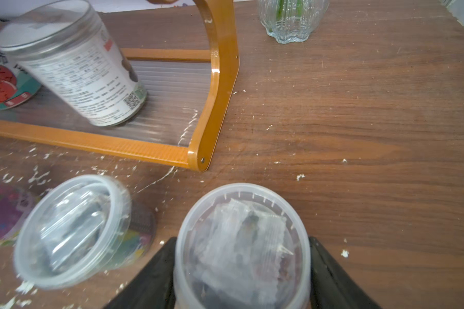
Operator: What translation, sideways and vertical only, points the jaws at the white-lidded jar at (x=57, y=40)?
Robot: left by 15.8 centimetres, up by 10.0 centimetres
Operator: how far forward along the gripper's axis is the white-lidded jar at (x=57, y=40) relative to the finger tips
Robot: around 10.8 centimetres
